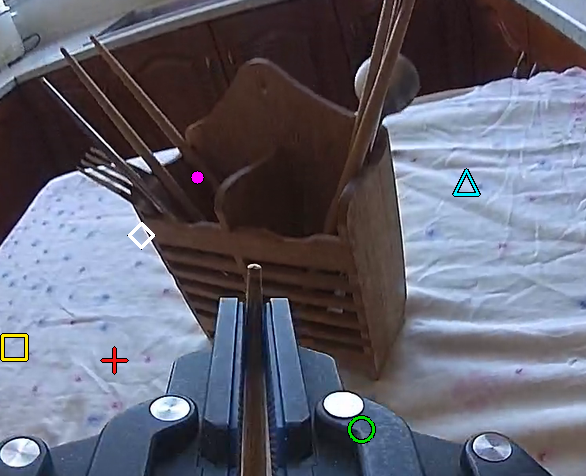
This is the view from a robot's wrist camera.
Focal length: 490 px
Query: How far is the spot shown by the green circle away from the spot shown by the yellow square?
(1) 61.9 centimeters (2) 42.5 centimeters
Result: (2)
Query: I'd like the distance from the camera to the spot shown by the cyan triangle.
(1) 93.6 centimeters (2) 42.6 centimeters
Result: (2)
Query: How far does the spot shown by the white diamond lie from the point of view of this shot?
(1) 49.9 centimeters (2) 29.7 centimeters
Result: (1)
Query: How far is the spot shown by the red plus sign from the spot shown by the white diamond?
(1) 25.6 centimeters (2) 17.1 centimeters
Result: (2)
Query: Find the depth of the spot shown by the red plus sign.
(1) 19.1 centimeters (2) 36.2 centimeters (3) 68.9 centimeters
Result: (2)
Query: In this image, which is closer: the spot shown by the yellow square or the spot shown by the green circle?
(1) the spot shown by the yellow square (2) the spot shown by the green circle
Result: (2)
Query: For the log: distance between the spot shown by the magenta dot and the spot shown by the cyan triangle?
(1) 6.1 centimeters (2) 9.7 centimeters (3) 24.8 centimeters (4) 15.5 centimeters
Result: (3)
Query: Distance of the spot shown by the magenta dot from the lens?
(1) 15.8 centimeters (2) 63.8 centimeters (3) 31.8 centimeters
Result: (3)
